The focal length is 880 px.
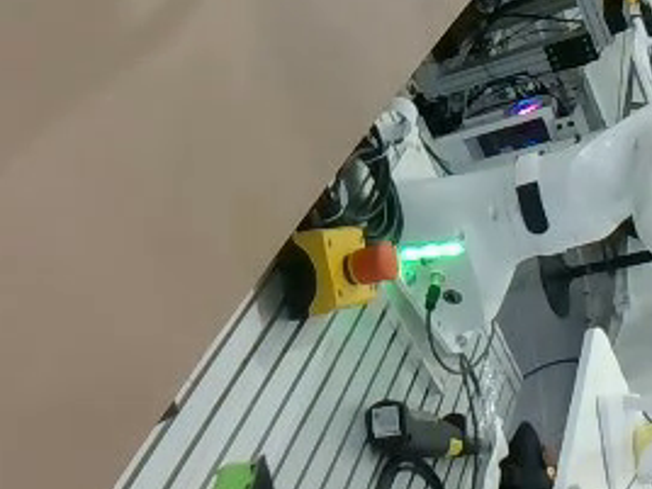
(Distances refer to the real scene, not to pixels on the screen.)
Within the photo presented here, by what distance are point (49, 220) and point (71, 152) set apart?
1.68 inches

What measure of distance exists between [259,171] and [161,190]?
4.00 inches

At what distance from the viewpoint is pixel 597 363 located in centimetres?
127.6

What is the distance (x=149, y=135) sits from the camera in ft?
1.693

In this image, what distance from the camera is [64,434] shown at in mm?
419

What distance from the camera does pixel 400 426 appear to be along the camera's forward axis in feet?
2.964

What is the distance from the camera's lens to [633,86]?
107.67 inches

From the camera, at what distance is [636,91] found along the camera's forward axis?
2734 mm

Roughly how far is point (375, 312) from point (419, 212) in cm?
12.8

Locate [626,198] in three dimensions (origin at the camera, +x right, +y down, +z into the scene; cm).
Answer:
(31.4, -4.9, 88.6)

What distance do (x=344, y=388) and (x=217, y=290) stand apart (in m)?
0.377

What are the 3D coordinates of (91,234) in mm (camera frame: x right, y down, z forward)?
(-126, -5, 462)

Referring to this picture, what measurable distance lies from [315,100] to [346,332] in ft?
1.017

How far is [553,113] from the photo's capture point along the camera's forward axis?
9.734ft

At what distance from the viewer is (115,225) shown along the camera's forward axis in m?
0.480

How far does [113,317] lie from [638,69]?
8.520 ft

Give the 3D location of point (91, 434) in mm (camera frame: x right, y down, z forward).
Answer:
(-121, 95, 433)

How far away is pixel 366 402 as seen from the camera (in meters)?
0.919
